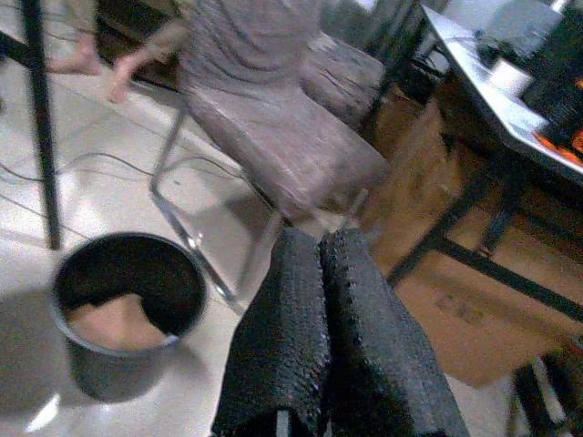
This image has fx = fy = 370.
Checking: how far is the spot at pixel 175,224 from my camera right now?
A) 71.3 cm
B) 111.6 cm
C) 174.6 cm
B
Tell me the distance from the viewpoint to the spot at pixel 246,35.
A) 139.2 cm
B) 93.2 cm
B
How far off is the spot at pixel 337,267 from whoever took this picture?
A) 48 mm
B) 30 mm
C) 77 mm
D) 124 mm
C
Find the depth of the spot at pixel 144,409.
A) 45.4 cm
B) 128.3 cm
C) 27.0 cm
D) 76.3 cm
D
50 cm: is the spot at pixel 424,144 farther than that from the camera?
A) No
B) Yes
B
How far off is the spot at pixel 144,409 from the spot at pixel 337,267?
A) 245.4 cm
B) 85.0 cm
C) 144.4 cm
B
